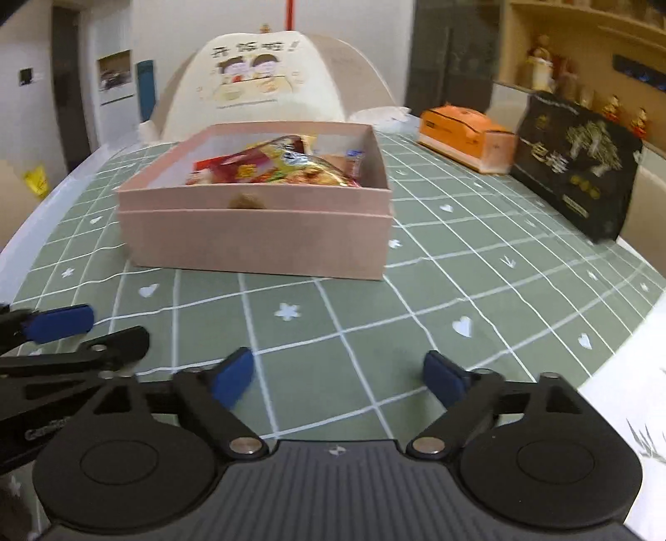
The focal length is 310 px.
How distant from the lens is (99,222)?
0.271 m

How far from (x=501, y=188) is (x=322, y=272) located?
1.063 feet

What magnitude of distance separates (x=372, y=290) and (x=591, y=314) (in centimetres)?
19.4

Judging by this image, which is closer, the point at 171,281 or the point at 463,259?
the point at 171,281

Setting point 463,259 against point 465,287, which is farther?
point 463,259

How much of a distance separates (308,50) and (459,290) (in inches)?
22.54

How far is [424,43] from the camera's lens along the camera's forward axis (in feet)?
4.954

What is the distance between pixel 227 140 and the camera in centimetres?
33.1

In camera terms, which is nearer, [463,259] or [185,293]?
[185,293]

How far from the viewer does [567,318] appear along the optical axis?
19.3 centimetres

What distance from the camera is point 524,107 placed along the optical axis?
3.233 ft

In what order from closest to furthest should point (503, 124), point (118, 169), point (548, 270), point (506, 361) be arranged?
point (506, 361), point (548, 270), point (118, 169), point (503, 124)

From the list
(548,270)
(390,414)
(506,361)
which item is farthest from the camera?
(548,270)

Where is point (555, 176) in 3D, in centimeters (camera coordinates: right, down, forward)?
(31.9, -15.2, 35.3)

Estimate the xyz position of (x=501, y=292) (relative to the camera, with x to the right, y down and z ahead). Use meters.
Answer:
(0.125, 0.010, 0.214)

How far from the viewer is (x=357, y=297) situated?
0.204 meters

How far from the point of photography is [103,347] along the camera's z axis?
0.370 feet

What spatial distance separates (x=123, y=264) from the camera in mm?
216

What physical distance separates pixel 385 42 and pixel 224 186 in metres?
2.131

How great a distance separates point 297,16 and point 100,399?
210.5 centimetres

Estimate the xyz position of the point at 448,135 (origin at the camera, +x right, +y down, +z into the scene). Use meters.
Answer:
(0.182, -0.239, 0.449)

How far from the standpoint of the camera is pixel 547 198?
37.6 centimetres

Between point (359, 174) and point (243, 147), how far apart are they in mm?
152
